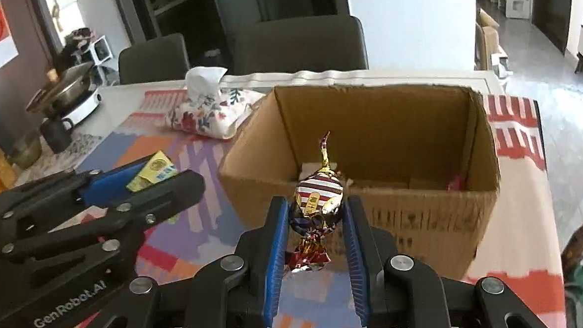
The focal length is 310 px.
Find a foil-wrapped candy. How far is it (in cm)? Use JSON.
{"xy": [315, 214], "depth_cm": 11.0}
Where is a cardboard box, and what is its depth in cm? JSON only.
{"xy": [400, 142], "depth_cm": 35.4}
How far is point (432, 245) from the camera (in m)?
0.229
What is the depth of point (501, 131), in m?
0.437
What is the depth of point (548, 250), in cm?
25.6
